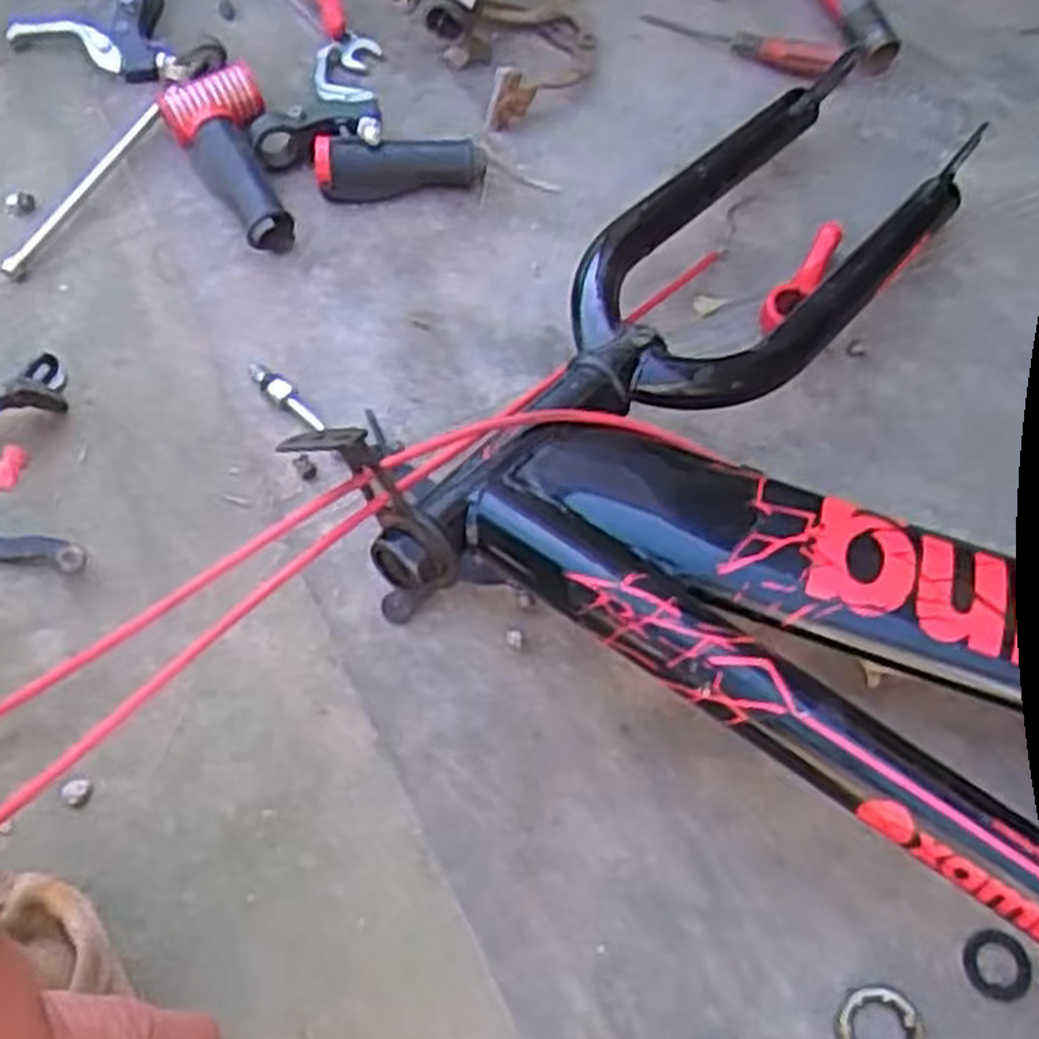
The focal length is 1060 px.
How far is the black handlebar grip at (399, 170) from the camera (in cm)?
65.2
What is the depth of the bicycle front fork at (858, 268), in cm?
59.7
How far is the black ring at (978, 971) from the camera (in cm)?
48.0
